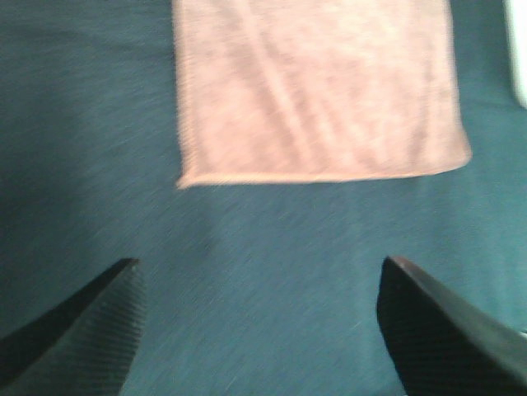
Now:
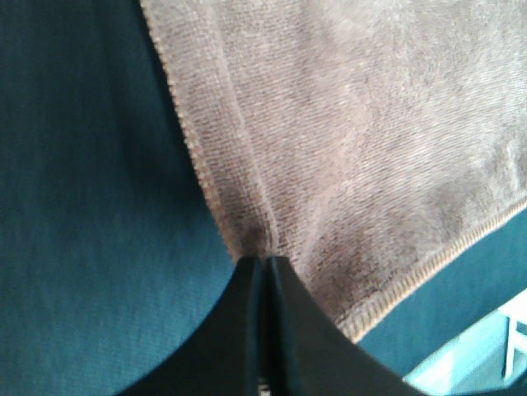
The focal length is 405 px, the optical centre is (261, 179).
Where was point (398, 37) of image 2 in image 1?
[334, 150]
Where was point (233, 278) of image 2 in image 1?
on the gripper
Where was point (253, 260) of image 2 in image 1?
on the gripper
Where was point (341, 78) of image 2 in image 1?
[302, 164]
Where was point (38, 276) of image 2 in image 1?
[144, 231]
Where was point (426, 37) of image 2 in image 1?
[351, 153]
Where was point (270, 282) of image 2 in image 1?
on the gripper
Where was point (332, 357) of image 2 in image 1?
on the gripper
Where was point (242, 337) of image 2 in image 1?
on the gripper
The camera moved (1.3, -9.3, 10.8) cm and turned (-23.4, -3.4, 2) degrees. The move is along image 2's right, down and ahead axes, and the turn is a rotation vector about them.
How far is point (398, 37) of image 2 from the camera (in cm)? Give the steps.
In image 1: (334, 150)
Lens distortion: small
With the camera's turn undone = (334, 150) rotated by (23.4, 3.4, -2) degrees = (366, -37)
Parallax in y = -37 − 37 = -74 px
Pixels from centre = -37 − 179 = -216 px
Depth = (focal length × move down − pixels from centre × move ahead) / parallax = (405 × (-9.3) − (-216) × 10.8) / (-74) = (-3766.5 − (-2332.8)) / (-74) = -1433.7 / (-74) = 19.4 cm
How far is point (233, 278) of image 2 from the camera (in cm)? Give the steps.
In image 1: it moves with the camera, so can't triangulate
Estimated depth ≈ 10.2 cm
